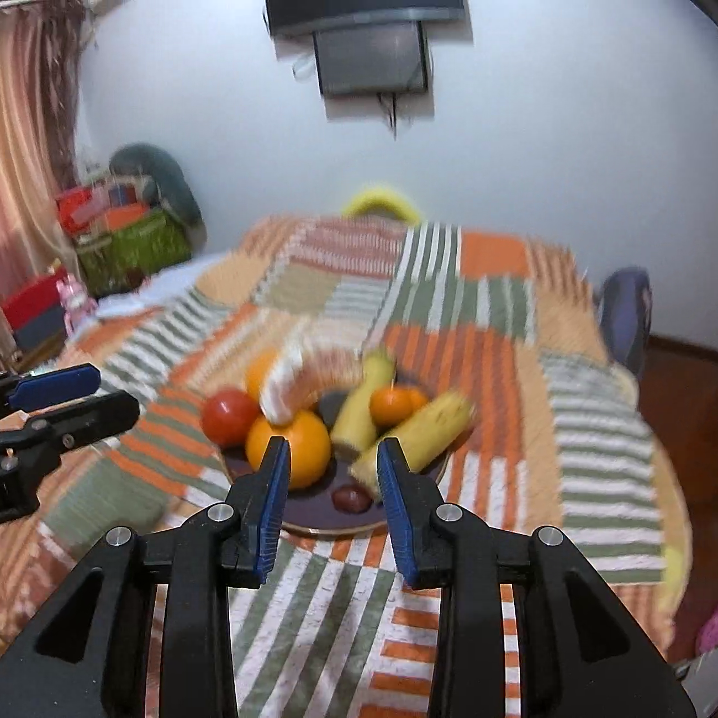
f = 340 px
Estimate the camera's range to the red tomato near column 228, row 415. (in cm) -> The camera is 25.7 cm from the red tomato near column 228, row 415.
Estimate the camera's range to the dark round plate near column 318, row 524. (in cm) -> The camera is 22.2 cm from the dark round plate near column 318, row 524.
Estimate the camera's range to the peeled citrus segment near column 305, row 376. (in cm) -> The camera is 26.3 cm from the peeled citrus segment near column 305, row 376.
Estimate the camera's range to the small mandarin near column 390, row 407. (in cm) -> The camera is 25.7 cm from the small mandarin near column 390, row 407.
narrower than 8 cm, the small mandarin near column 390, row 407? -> Yes
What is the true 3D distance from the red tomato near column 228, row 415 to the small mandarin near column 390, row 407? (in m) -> 0.125 m or so.
